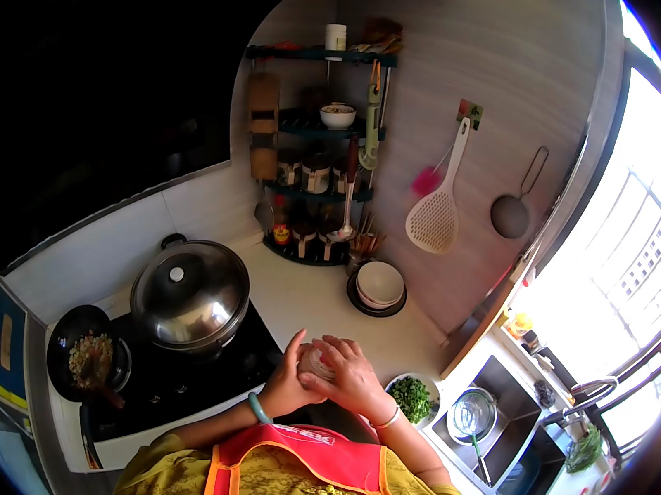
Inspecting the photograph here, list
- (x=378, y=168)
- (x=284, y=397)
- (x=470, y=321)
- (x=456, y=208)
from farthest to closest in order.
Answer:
1. (x=470, y=321)
2. (x=378, y=168)
3. (x=456, y=208)
4. (x=284, y=397)

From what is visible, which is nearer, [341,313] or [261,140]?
[261,140]

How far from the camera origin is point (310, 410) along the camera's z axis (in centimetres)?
113.6

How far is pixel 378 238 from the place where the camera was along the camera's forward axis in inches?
32.47

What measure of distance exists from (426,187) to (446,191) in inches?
2.08

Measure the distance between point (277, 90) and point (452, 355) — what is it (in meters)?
0.958

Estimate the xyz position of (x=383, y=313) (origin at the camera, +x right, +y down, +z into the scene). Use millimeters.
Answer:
(175, 216, 804)

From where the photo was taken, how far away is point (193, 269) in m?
0.592

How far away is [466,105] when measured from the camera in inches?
16.53

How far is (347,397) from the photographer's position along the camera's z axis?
12.24 inches

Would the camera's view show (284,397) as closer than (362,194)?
Yes

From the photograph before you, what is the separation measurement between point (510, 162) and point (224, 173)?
0.743m

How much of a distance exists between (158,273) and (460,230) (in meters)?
0.786

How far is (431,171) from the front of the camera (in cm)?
56.6

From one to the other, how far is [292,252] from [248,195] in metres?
0.307

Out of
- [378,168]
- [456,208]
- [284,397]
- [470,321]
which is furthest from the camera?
[470,321]

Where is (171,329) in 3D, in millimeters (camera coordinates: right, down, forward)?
(-417, 223, 552)

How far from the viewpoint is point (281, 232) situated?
3.078 ft

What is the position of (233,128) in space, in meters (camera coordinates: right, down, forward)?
(-0.241, -0.302, 0.558)

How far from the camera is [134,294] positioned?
541mm

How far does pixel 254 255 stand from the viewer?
3.144ft

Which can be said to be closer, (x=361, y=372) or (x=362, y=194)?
(x=361, y=372)

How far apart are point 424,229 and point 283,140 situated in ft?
1.602
